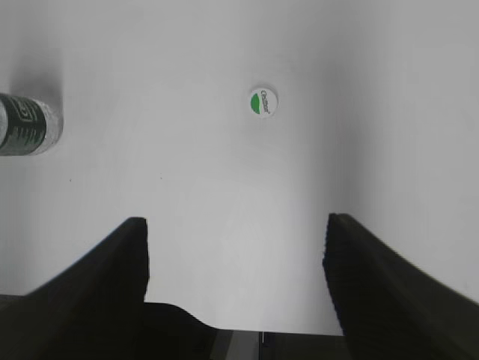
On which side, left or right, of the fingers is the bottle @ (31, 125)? Should be left.
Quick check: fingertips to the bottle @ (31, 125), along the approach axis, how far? Around 0.232 m to go.
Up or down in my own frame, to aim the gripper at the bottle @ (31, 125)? Shift down.
